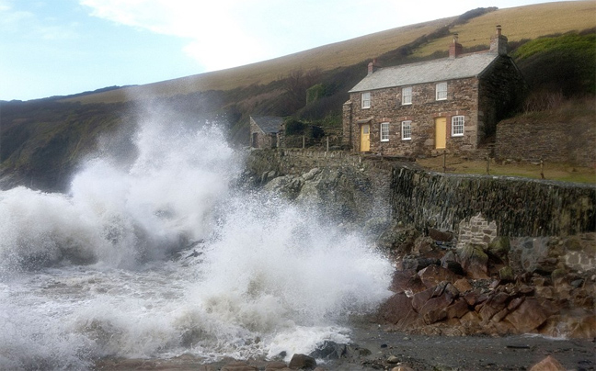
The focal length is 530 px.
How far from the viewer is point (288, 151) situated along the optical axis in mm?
29125

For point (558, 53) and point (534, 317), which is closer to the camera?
point (534, 317)

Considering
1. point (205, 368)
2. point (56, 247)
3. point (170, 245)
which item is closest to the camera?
point (205, 368)

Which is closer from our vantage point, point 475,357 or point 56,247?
point 475,357

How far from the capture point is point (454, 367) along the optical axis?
27.8 ft

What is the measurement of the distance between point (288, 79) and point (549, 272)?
43767mm

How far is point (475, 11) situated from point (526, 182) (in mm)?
44100

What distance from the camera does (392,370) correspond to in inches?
324

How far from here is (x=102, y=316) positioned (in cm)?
1038

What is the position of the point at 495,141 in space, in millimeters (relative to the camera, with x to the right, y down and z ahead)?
(9288, -2057, 25062)

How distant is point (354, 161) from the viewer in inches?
915

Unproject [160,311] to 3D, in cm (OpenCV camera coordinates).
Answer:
(-295, 271, 1141)

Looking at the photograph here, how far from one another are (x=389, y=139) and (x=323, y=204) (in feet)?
26.6

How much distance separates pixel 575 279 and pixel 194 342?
8602 mm

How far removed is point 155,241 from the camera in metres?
21.7

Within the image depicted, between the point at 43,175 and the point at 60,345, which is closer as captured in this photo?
the point at 60,345

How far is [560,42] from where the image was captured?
32.2 meters

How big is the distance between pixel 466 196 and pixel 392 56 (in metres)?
33.9

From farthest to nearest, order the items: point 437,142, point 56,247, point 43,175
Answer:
point 43,175 > point 437,142 > point 56,247

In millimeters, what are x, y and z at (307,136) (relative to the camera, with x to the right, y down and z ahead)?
(591, -3010, 32562)

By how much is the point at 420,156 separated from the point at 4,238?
18270 millimetres

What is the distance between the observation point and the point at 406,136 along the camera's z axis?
27953 millimetres

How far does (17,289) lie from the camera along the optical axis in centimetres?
1412
